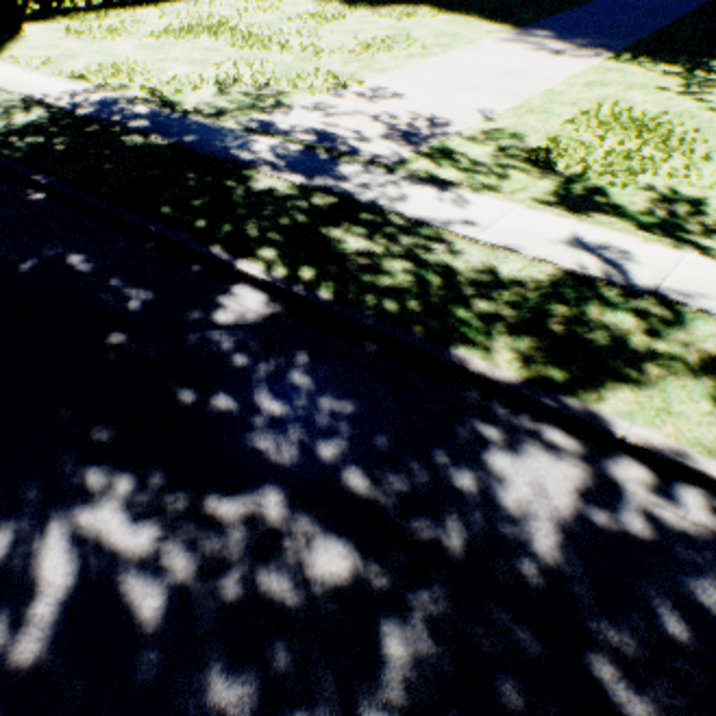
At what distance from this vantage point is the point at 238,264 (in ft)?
22.1

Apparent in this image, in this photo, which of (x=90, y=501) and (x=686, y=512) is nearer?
(x=90, y=501)

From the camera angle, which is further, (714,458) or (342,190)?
(342,190)

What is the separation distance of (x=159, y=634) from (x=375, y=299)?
3.49m

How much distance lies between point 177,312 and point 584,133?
7.74m

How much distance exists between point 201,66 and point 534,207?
9.03 m

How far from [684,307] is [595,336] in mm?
1065

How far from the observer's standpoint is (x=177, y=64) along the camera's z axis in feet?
46.1

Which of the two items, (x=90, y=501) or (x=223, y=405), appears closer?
(x=90, y=501)

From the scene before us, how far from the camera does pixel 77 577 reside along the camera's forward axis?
394 cm

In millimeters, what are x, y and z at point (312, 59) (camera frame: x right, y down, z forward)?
(-1028, -6705, 14781)

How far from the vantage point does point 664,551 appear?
179 inches

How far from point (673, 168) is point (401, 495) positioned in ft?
24.0

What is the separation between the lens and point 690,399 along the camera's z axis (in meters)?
5.56

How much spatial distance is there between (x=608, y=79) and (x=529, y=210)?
7632 millimetres

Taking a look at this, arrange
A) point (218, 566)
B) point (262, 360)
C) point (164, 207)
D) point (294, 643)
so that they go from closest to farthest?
1. point (294, 643)
2. point (218, 566)
3. point (262, 360)
4. point (164, 207)

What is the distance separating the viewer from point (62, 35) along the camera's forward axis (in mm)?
16284

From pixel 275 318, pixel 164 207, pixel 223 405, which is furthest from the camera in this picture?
pixel 164 207

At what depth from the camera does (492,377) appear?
5.58 m

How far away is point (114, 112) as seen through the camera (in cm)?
1071

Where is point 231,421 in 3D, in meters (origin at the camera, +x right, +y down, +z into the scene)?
(-0.94, 0.43, 5.09)

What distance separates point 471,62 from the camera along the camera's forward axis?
15017 mm

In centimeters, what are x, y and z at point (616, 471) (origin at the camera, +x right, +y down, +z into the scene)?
(166, 69, 506)
